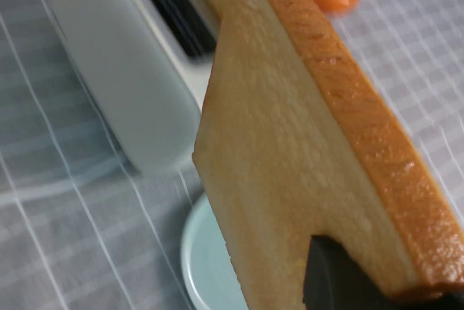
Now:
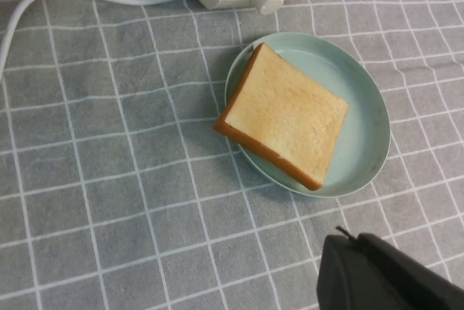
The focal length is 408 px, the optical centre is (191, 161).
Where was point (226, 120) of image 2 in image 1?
out of view
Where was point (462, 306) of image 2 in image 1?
on the gripper
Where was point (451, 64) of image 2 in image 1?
hidden
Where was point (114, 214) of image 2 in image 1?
out of view
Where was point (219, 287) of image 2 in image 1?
out of view
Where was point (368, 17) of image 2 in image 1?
hidden
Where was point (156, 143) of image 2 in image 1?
out of view
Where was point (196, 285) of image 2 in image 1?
out of view
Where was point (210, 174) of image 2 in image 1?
out of view
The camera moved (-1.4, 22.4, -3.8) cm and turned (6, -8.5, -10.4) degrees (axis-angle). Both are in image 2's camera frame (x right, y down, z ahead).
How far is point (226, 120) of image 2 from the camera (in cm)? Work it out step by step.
In image 1: out of view, so can't triangulate
Depth: about 35.3 cm
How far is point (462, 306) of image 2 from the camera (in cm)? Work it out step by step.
In image 1: it moves with the camera, so can't triangulate
Depth: about 8.0 cm
